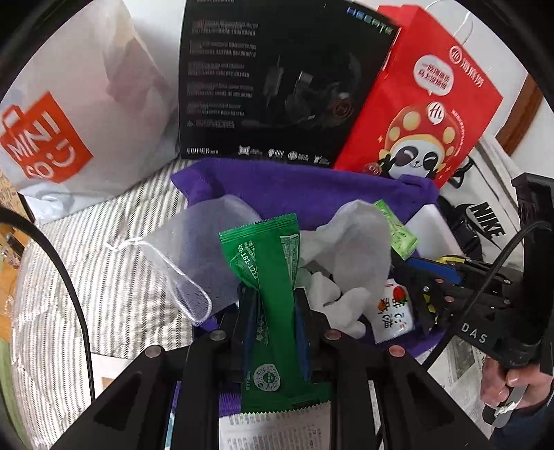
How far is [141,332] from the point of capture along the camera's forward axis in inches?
5.42

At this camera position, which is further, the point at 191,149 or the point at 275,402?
the point at 191,149

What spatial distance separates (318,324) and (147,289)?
0.483 ft

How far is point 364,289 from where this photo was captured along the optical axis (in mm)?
156

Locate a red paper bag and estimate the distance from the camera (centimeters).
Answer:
(422, 114), 19.0 centimeters

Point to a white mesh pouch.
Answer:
(194, 249)

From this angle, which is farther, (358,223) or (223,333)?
(358,223)

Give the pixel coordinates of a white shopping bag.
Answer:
[87, 114]

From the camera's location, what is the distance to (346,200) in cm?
25.3

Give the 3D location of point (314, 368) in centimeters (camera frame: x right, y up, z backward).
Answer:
(1.5, -4.7, -6.6)

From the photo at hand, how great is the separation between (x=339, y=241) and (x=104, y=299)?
208 mm

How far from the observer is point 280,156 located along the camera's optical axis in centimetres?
26.2

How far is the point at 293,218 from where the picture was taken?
14.3 centimetres

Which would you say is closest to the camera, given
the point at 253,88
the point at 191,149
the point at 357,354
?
the point at 357,354

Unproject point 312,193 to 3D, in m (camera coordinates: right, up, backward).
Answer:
(0.045, 0.054, -0.239)

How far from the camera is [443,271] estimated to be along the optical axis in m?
0.144

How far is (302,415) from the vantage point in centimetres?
12.7

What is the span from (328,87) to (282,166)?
10.7cm

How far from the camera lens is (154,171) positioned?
22.2cm

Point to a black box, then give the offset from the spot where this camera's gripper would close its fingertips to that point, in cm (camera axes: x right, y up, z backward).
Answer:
(277, 79), offset (0.4, 19.9, -4.1)

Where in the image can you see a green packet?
(268, 294)

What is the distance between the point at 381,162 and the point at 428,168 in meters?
0.103
